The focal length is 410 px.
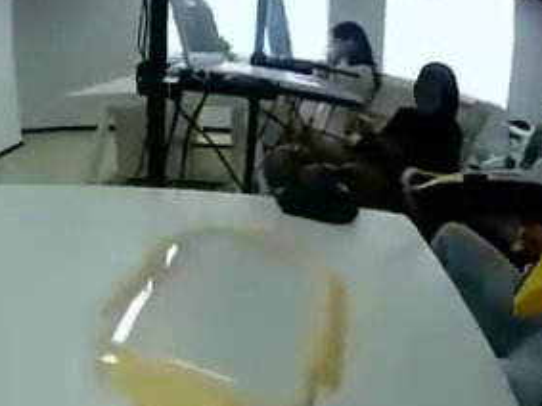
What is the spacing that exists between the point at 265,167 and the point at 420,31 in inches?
148.90

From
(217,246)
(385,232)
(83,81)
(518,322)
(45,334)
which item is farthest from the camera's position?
(83,81)

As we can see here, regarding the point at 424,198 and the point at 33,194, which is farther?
the point at 33,194

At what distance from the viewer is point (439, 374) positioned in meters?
0.241

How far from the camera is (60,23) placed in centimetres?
400.6

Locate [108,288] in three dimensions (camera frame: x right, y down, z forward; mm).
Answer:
(-124, 63, 285)

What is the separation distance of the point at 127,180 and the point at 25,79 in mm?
2963

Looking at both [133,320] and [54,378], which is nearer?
[54,378]

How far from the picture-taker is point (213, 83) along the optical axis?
520 mm

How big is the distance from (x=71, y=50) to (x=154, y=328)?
483.8 cm

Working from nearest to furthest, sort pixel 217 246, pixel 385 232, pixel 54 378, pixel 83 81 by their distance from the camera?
pixel 54 378, pixel 217 246, pixel 385 232, pixel 83 81

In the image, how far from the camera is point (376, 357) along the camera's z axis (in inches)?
9.87

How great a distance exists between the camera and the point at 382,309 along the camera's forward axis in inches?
12.01

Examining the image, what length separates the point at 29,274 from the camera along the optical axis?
11.36 inches

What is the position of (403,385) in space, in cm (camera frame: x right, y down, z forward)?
(8.9, 10.8, 22.7)

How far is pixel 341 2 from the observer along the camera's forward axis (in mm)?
4251

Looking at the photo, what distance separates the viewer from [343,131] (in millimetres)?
1921

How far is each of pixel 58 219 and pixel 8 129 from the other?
417.4 cm

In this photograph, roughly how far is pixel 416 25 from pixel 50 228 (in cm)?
488.4

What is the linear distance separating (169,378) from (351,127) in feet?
5.996

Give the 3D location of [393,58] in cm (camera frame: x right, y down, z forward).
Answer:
(149.0, -173.6, 440.6)

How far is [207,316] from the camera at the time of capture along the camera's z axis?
26.6 centimetres

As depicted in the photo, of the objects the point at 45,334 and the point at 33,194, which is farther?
the point at 33,194
